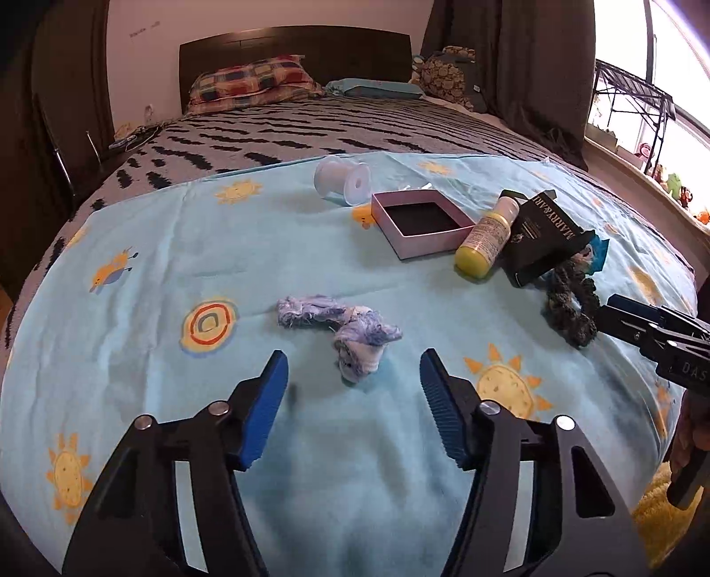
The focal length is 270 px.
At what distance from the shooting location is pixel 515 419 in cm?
6.5

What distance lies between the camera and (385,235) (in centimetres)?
24.2

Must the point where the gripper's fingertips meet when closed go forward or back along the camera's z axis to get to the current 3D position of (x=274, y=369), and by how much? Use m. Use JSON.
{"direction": "back", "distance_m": 0.031}

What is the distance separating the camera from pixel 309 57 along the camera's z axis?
3.894 ft

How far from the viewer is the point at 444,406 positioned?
0.08m

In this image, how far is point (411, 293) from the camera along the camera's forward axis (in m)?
0.19

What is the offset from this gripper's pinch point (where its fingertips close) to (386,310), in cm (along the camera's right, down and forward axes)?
(2.0, -1.9, 4.9)

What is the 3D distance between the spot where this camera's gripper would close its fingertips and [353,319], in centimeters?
2.0

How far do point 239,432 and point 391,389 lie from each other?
89 millimetres

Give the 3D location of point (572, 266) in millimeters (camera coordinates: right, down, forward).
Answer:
(176, -16, 171)

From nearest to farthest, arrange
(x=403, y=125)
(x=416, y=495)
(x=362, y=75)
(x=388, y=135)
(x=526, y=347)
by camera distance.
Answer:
(x=416, y=495) → (x=526, y=347) → (x=388, y=135) → (x=403, y=125) → (x=362, y=75)

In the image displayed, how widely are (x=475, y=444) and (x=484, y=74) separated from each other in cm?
173.4

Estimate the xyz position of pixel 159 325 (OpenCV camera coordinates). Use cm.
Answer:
(-14.0, 2.8, 15.7)

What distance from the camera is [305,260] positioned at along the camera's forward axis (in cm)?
21.3

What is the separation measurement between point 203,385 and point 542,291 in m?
0.26

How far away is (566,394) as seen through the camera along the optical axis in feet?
0.42

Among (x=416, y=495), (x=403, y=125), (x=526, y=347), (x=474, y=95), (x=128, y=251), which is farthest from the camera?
(x=474, y=95)

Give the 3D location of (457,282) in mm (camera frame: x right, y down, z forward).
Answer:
(79, -3, 202)

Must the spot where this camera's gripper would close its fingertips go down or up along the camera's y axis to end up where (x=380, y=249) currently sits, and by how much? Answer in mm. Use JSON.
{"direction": "up", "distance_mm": 65}

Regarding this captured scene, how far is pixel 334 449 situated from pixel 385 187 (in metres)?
0.29

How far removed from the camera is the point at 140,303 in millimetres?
170

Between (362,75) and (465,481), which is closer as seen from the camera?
(465,481)

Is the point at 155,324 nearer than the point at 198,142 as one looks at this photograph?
Yes

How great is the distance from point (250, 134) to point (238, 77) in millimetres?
802

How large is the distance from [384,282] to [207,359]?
13.2 centimetres

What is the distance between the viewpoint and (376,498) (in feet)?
0.31
